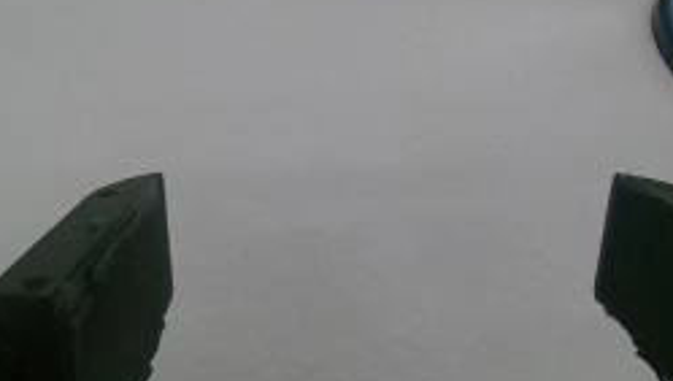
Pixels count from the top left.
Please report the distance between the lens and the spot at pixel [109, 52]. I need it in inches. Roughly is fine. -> 8
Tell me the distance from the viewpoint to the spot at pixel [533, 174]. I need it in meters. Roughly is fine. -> 0.19
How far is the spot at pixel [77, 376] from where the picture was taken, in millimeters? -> 65
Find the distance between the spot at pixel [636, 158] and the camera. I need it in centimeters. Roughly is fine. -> 20
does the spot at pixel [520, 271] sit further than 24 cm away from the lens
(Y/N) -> N
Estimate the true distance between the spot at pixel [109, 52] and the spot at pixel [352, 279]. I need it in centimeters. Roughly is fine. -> 12
